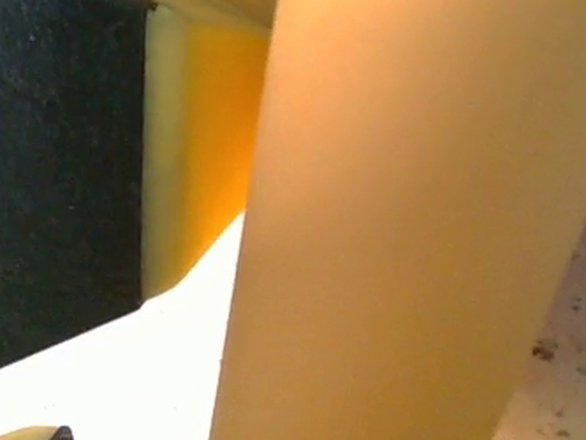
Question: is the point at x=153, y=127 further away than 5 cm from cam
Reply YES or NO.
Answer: YES.

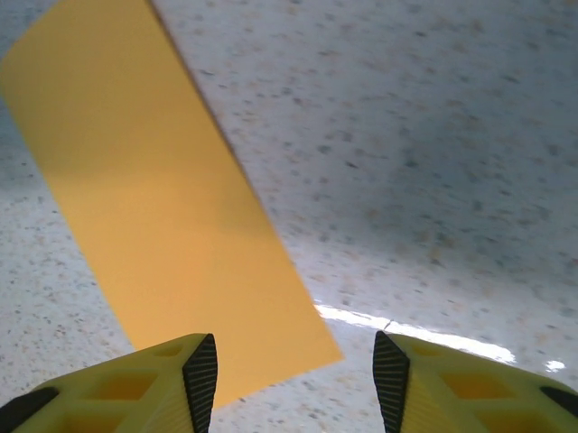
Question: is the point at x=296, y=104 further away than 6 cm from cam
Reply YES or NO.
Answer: YES.

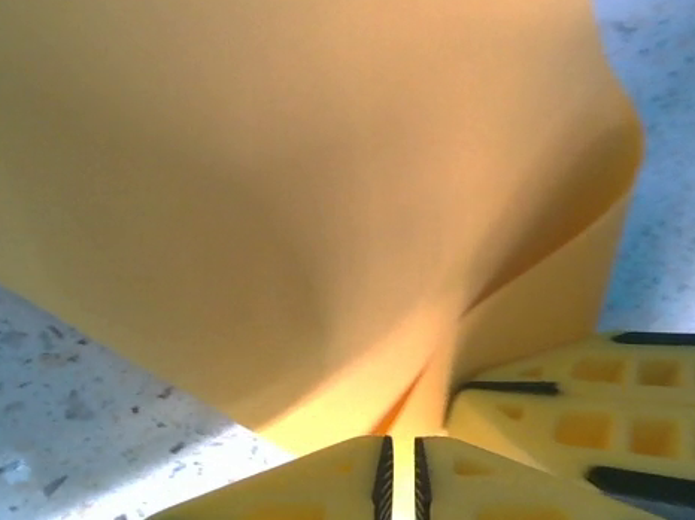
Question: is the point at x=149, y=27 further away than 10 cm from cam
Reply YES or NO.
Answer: NO.

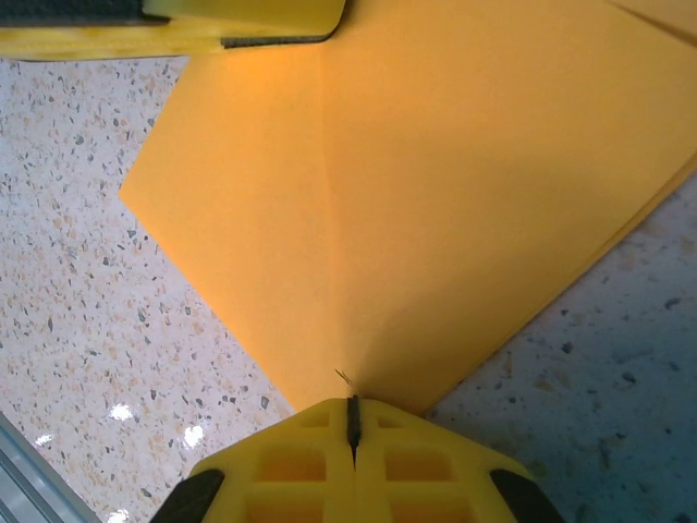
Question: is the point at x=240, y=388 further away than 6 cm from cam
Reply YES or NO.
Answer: YES.

